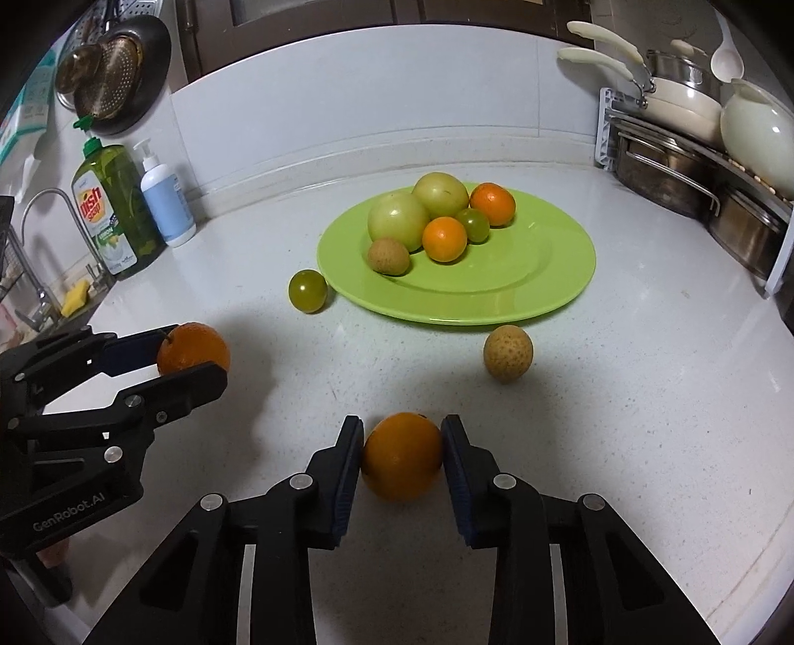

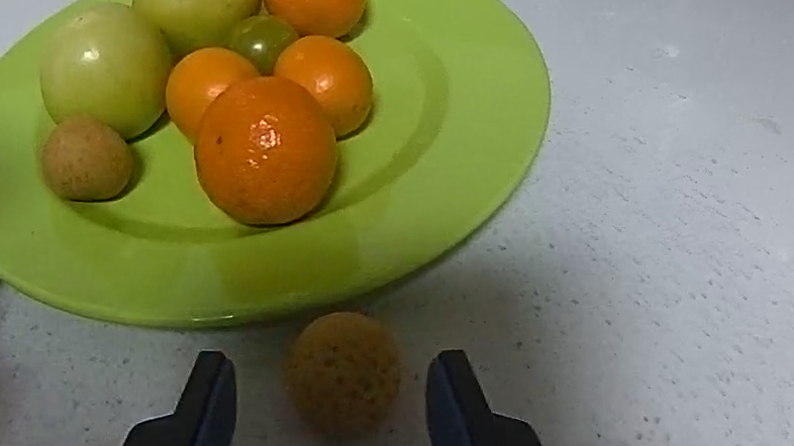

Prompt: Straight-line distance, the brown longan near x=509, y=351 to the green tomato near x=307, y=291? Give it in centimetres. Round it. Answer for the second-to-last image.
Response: Approximately 13 cm.

